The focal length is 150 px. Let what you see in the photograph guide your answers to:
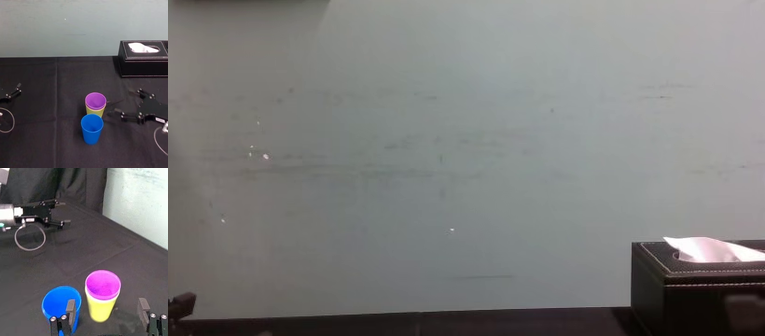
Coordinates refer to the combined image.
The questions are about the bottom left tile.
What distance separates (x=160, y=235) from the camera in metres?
0.806

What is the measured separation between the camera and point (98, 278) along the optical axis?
11.96 inches

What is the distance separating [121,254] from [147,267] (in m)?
0.092

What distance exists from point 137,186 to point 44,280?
0.724 m

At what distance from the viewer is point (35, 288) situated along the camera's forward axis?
38.4 centimetres

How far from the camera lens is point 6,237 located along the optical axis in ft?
1.870

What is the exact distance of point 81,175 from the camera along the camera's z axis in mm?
899

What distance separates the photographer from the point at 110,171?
0.964 meters

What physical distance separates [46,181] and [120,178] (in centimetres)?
43.1

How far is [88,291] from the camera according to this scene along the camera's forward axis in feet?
0.865

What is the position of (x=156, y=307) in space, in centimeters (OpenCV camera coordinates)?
(16.7, 12.8, 33.5)

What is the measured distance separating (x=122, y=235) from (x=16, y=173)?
591mm

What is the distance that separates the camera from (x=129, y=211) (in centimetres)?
93.9

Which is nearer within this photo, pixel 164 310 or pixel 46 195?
pixel 164 310

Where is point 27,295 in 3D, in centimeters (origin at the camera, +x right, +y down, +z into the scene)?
(-13.1, 10.2, 36.9)

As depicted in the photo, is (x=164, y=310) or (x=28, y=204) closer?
(x=164, y=310)

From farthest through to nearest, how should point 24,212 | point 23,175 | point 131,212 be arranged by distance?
1. point 131,212
2. point 23,175
3. point 24,212
